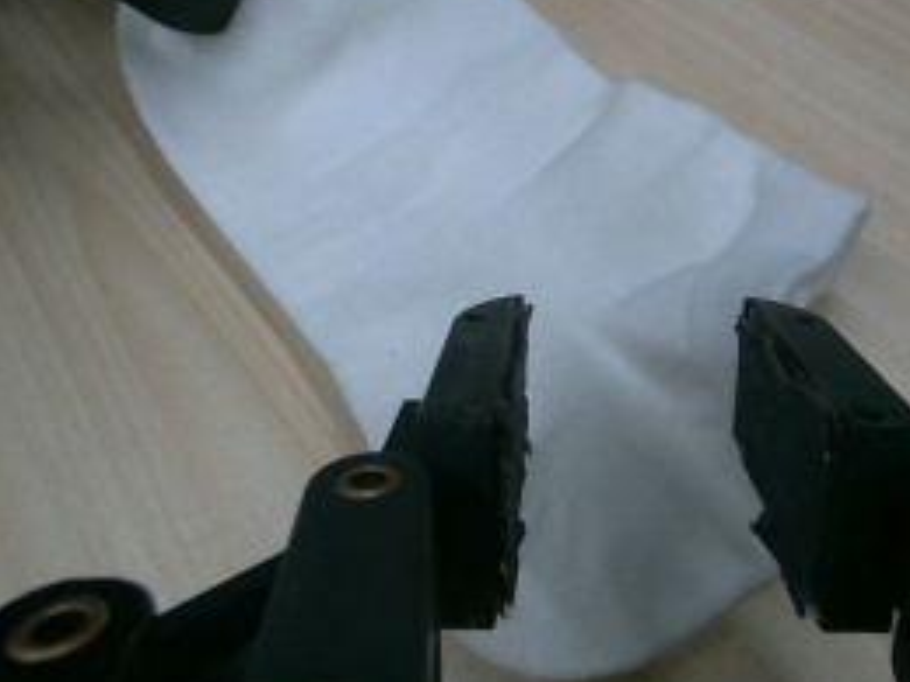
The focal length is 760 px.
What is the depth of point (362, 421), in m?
0.120
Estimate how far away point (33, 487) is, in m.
0.136
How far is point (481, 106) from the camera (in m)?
0.159
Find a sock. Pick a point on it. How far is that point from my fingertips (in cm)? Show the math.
Where the fingertips would meet: pixel (625, 355), depth: about 11.2 cm
Sock: pixel (425, 169), depth: about 15.3 cm
Forward = object depth - fingertip depth = 15.3 - 11.2 = 4.1 cm
Right of the fingertips: about -3.7 cm
Down from the fingertips: about -3.5 cm
Distance = sqrt(forward^2 + right^2 + down^2) = sqrt(4.1^2 + (-3.7)^2 + (-3.5)^2) = 6.5 cm
